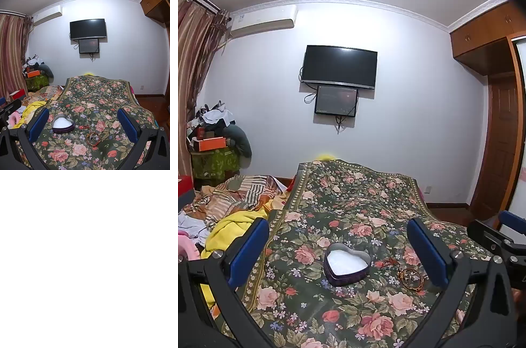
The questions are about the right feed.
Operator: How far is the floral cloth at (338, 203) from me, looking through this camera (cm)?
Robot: 74.5
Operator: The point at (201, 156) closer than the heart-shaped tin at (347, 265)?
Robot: No
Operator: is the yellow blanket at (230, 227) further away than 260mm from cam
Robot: Yes
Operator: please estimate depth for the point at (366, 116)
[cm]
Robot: 162.6
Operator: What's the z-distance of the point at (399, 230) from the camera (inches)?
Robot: 17.5
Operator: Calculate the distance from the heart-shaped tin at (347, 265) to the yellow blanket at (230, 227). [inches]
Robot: 15.0
